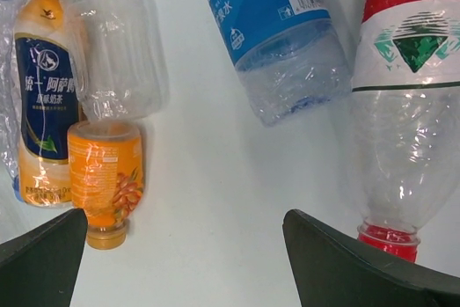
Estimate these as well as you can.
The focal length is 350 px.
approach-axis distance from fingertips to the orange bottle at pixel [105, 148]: 114 millimetres
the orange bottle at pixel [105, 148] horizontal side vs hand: Left
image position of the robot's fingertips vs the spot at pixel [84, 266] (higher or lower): Higher
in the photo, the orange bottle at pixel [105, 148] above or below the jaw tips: Above
